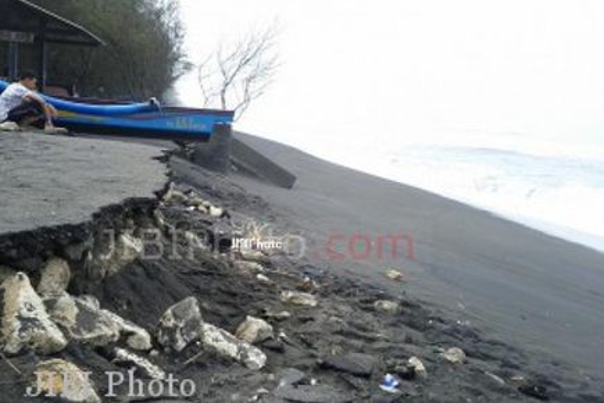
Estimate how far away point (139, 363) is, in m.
3.60
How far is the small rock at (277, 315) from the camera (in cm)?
508.2
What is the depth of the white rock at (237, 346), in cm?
410.2
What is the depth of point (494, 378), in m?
4.93
